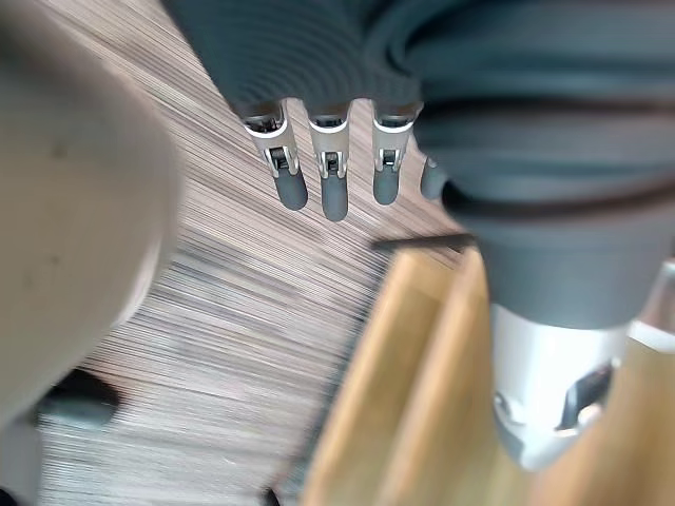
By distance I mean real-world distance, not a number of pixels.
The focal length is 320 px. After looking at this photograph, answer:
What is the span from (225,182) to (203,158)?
49mm

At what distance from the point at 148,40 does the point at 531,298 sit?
633mm

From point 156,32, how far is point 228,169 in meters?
0.22

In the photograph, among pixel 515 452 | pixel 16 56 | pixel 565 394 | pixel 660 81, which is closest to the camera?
pixel 660 81

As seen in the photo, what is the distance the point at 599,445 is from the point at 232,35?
424 millimetres

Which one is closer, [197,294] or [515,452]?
[515,452]

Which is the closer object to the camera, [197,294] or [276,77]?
[276,77]

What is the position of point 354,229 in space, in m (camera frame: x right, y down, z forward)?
(0.020, -0.072, 0.677)

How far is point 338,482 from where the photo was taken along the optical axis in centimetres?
54.8

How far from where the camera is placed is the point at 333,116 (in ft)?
0.36

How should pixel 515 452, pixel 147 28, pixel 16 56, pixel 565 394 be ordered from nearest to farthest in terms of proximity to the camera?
pixel 565 394 → pixel 515 452 → pixel 16 56 → pixel 147 28

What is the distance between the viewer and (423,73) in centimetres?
5.2

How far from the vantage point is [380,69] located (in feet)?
0.21

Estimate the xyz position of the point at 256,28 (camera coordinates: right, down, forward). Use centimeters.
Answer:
(-1.7, -4.5, 6.1)

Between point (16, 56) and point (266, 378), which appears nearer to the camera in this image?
point (16, 56)

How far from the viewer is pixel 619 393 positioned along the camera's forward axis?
0.33 m

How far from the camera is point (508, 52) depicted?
39mm

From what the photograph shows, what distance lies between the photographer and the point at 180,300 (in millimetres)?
520

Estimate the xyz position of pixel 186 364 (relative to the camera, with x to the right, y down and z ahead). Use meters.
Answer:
(-0.267, 0.170, 0.531)

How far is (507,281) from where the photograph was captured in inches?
2.55

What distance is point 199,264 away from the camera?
530mm

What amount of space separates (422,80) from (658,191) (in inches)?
1.52

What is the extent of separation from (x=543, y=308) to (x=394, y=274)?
0.55 metres
